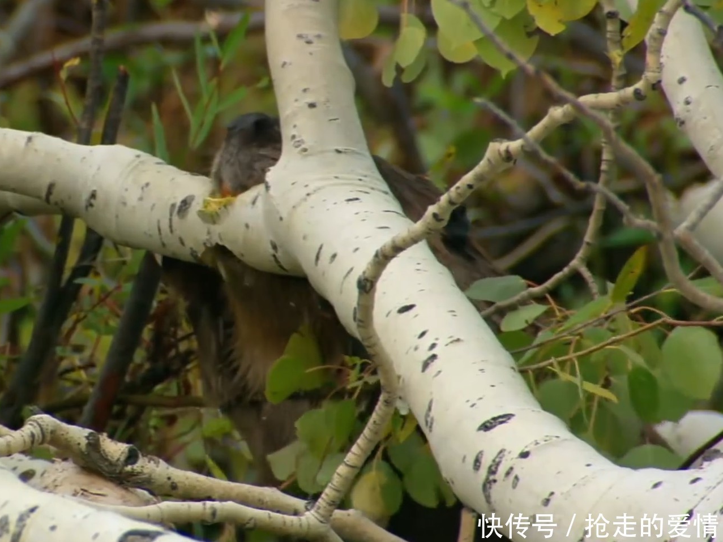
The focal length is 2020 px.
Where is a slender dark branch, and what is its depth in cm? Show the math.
Location: (80, 270)
Edge pixels: (16, 425), (103, 0)
Span in pixels = sqrt((103 - 16)^2 + (425 - 0)^2) = 434 px
Real span ≈ 43.2 cm
Depth = focal length * real span / span in pixels = 2020 * 43.2 / 434 = 201.1 cm
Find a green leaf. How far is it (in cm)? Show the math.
Location: (295, 368)
Edge pixels: (273, 403), (315, 338)
Span in pixels = sqrt((315 - 273)^2 + (403 - 338)^2) = 77 px
Real span ≈ 6.4 cm
Depth = focal length * real span / span in pixels = 2020 * 6.4 / 77 = 167.9 cm
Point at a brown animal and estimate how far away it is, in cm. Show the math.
Location: (283, 302)
Edge pixels: (215, 404), (376, 157)
Span in pixels = sqrt((376 - 215)^2 + (404 - 157)^2) = 295 px
Real span ≈ 27.4 cm
Depth = focal length * real span / span in pixels = 2020 * 27.4 / 295 = 187.6 cm
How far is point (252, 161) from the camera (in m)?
1.783
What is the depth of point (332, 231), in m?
1.511
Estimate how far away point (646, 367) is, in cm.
154.2
